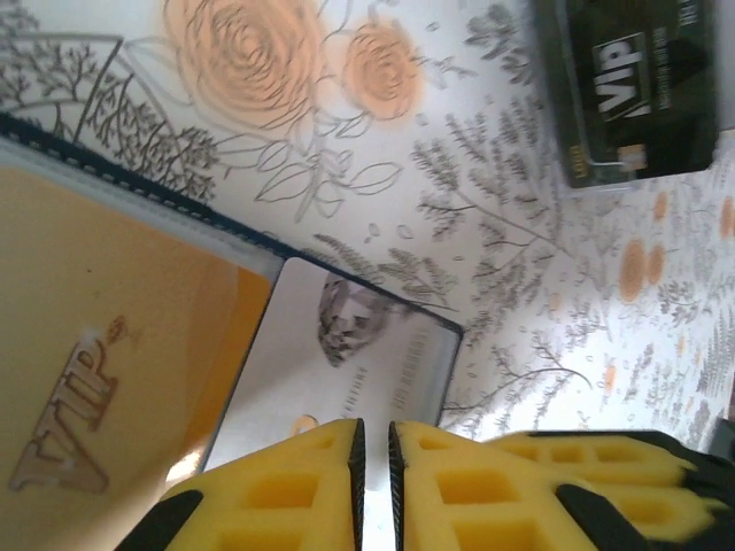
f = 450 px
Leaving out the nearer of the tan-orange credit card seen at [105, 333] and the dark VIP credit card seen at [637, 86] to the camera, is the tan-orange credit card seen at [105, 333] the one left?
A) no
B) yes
A) no
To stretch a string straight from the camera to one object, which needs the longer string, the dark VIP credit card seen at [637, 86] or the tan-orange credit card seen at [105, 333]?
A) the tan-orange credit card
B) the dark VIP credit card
B) the dark VIP credit card
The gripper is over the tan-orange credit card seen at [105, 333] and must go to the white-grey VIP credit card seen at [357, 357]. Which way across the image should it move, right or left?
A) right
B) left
A) right
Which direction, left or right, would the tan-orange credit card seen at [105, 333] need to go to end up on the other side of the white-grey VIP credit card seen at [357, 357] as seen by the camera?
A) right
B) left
A) right
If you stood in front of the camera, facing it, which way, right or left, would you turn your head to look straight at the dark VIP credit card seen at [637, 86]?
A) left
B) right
A) left
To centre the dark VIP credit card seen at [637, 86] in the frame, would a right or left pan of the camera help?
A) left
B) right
B) right
